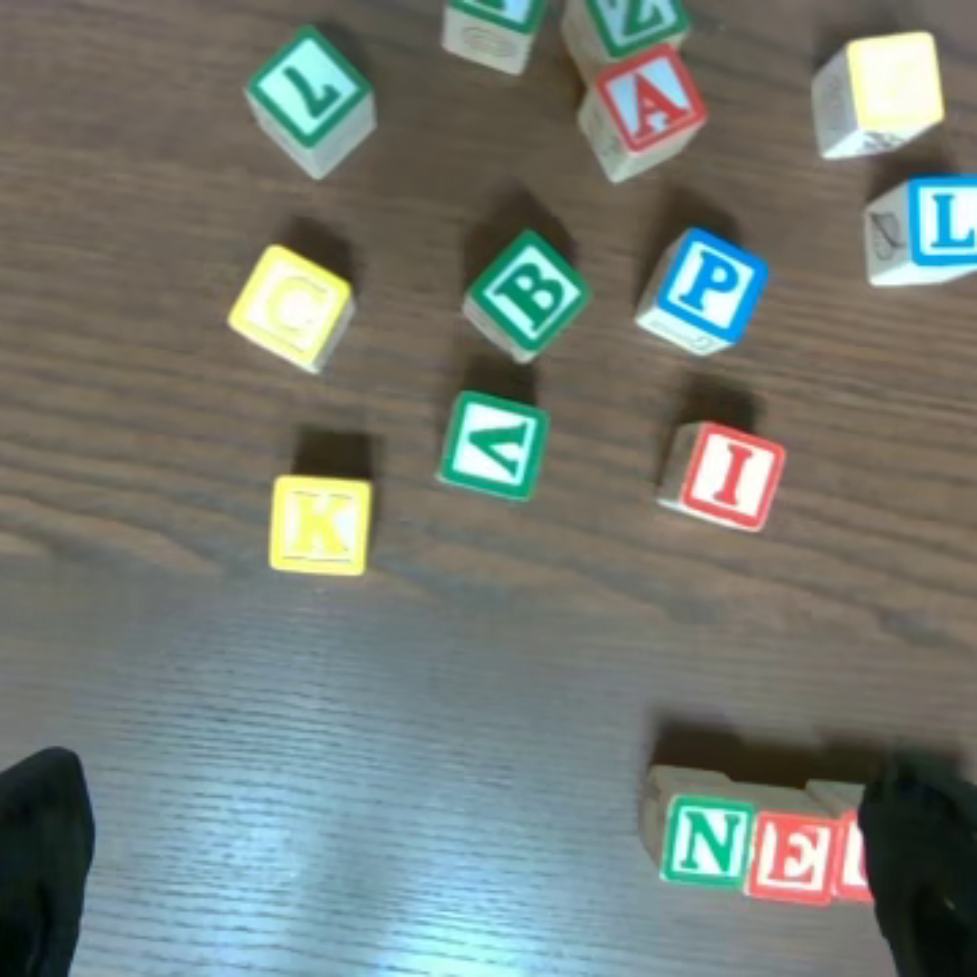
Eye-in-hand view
Operator: If the red-faced cube near (725, 462) were knocked directly away from the yellow cube near (291, 310), would it slide toward the left or right edge of the picture?
Robot: right
Operator: To list the red-faced cube near (725, 462) after the yellow cube near (291, 310) when naming things across the image from one edge to the other, which edge, right or left, do you begin at?
Robot: left
Operator: If a loop walks image rows from top to bottom, which of the red-faced cube near (725, 462) or the green-faced cube near (527, 297) does it hit last?
Robot: the red-faced cube
Operator: Turn the image a quarter turn counterclockwise. Which of the green-faced cube near (527, 297) or the red-faced cube near (725, 462) would then be further left?
Robot: the green-faced cube
